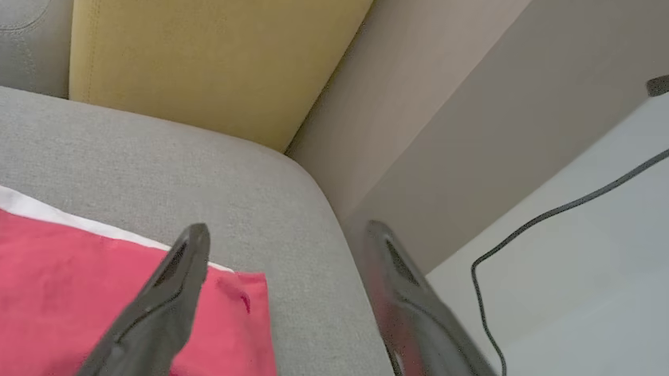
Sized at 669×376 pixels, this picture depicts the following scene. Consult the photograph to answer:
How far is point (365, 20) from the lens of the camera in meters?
0.495

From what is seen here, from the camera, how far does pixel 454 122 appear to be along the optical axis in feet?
1.457

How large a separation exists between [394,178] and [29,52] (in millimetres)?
482

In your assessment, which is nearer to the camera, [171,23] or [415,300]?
[415,300]

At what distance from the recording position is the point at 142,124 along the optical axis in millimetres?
388

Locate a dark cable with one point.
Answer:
(565, 208)

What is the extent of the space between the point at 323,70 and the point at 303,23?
82 mm

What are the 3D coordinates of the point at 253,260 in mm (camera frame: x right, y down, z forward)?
(-70, 64, 342)

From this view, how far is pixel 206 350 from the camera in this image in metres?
0.238

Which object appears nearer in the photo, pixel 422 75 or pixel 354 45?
pixel 422 75

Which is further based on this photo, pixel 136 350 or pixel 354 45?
pixel 354 45

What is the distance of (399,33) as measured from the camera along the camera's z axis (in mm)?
452

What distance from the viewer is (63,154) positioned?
0.301 metres

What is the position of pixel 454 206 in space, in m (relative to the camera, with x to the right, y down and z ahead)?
(0.163, 0.026, 0.577)

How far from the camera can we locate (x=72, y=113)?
1.118 ft

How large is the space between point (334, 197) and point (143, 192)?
26.4 cm

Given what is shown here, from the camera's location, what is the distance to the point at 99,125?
1.150 feet

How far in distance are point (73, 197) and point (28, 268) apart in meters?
0.090
